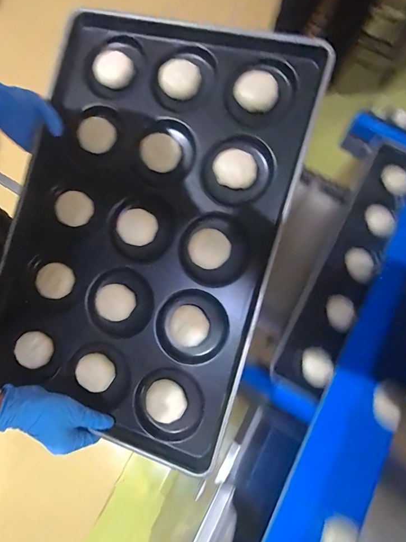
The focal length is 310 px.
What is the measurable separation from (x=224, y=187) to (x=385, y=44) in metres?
1.743

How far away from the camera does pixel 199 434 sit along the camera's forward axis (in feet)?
1.467

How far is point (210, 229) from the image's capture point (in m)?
0.448

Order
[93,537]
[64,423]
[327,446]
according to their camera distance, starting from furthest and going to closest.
[93,537]
[327,446]
[64,423]

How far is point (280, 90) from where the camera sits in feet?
1.447

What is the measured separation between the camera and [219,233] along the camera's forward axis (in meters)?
0.449

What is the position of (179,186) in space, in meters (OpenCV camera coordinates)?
(-0.035, -0.127, 0.461)

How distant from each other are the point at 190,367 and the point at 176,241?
183 millimetres

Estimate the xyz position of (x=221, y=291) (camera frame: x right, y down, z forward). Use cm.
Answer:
(2.6, 2.8, 45.0)

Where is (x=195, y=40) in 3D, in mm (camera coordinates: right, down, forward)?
(-11, -346, 458)

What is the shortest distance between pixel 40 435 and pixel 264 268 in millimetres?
373

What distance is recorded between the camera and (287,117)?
1.426 ft

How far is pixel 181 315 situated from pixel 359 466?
46.8 cm

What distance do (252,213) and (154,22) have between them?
322 mm

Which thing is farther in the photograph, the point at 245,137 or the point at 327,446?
the point at 327,446

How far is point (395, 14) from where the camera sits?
1.778m

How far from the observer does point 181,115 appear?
0.463 m

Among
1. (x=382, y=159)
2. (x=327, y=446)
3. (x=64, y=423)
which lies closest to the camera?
(x=64, y=423)

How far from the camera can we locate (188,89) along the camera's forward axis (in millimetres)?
466

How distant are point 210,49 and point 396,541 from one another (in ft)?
4.108

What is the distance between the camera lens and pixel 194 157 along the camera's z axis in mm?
459

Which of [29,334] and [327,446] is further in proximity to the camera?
[327,446]

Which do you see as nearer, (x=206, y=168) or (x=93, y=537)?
(x=206, y=168)
